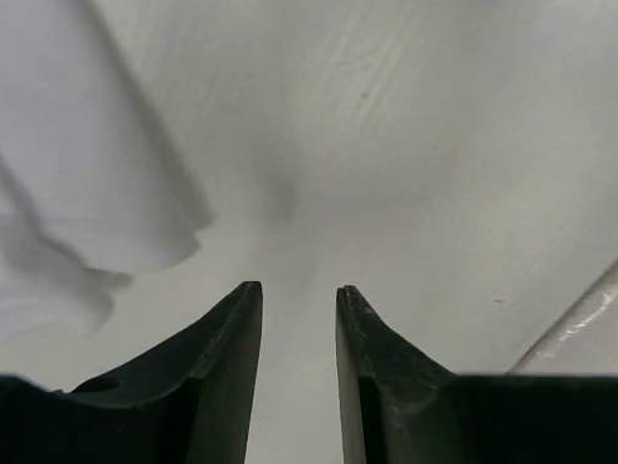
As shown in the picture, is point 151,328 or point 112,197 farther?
point 151,328

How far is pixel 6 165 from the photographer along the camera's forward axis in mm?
141

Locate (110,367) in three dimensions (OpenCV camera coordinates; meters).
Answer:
(-0.080, 0.054, 0.197)

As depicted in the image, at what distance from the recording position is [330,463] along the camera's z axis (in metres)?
0.275

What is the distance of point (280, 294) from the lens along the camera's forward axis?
7.52 inches

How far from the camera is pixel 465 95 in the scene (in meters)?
0.156

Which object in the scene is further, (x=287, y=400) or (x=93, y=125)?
(x=287, y=400)

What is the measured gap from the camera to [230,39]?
13.3 centimetres

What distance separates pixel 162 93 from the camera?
13.8 cm

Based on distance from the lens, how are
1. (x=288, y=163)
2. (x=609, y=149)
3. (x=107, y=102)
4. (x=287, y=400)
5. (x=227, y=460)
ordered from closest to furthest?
(x=227, y=460), (x=107, y=102), (x=288, y=163), (x=609, y=149), (x=287, y=400)

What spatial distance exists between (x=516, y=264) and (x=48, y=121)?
0.593 feet

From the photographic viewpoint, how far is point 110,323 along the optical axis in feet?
0.602

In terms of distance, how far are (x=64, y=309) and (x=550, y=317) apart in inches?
8.37

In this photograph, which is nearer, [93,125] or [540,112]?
[93,125]

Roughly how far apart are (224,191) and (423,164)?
0.068 meters

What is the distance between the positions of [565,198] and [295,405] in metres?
0.151

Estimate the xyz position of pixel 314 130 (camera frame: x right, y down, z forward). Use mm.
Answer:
(2, -31, 153)

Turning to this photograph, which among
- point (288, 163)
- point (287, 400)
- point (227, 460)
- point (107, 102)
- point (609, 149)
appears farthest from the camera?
point (287, 400)

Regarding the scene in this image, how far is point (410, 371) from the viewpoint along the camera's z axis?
0.082m

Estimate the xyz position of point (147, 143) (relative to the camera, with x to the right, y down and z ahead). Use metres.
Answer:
(-0.047, -0.026, 0.146)

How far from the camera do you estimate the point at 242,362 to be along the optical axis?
0.366 ft

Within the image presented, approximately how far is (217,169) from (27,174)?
55mm

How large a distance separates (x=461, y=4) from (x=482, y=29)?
11 millimetres
